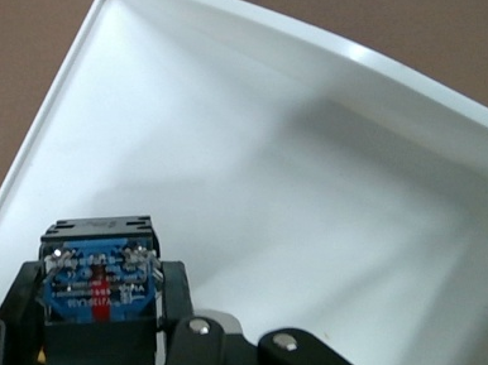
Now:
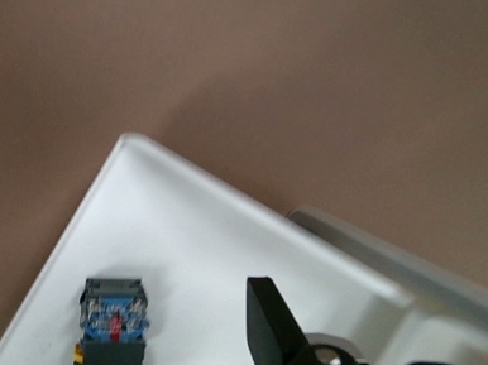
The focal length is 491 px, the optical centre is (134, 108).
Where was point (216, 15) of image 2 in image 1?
out of view
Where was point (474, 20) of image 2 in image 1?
out of view
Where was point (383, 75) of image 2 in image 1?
out of view
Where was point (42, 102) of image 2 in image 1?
out of view
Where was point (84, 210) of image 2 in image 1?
[54, 104]
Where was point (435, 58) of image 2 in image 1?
out of view
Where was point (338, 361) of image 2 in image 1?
on the gripper
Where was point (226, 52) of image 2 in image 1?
out of view
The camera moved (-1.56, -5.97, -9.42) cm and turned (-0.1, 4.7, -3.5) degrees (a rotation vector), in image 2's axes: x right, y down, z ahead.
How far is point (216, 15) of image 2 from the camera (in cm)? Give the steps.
Match in image 1: out of view, so can't triangulate
Depth by eye ≈ 36.0 cm
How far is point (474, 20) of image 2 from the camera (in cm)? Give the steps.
Match in image 1: out of view, so can't triangulate
Depth by eye ≈ 37.4 cm
